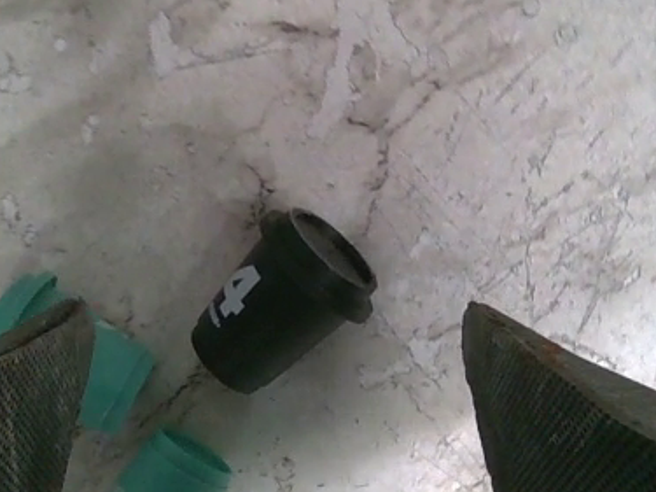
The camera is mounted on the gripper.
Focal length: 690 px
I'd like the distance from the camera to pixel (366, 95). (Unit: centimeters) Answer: About 19.3 centimeters
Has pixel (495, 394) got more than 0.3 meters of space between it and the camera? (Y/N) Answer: N
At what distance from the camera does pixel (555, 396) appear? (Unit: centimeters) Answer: About 9.9 centimeters
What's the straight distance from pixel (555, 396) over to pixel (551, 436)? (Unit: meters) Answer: About 0.006 meters
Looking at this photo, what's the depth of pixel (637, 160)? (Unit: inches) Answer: About 7.5 inches
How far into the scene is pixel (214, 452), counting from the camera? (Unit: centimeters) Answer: About 19.4 centimeters
